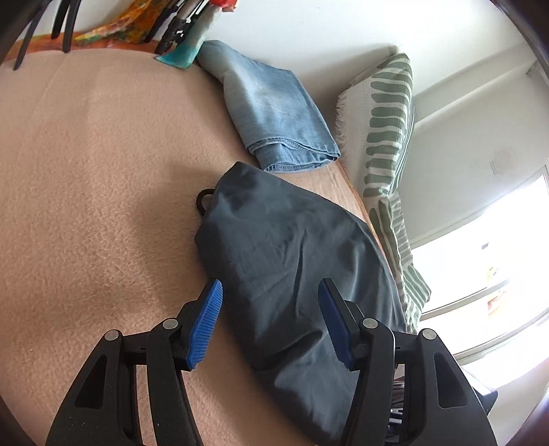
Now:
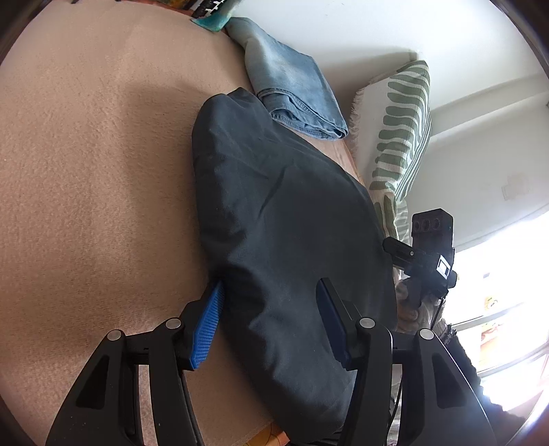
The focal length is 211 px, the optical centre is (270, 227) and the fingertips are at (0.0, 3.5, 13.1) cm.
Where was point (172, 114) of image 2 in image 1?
[170, 225]
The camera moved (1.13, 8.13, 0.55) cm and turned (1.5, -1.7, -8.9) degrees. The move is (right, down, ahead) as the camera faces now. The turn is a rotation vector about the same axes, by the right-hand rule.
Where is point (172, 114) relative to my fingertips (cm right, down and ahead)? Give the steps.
Same point in image 1: (170, 225)
Lens distortion: too large to triangulate
Estimated depth ≈ 13.6 cm
Right of the camera ≈ -7.8 cm
Down from the camera ≈ -8.9 cm
Offset = (right, down, depth) - fingertips = (-7.8, -8.9, 13.6) - (0.0, 3.5, 13.1) = (-7.8, -12.4, 0.5) cm
Between the fingers? no
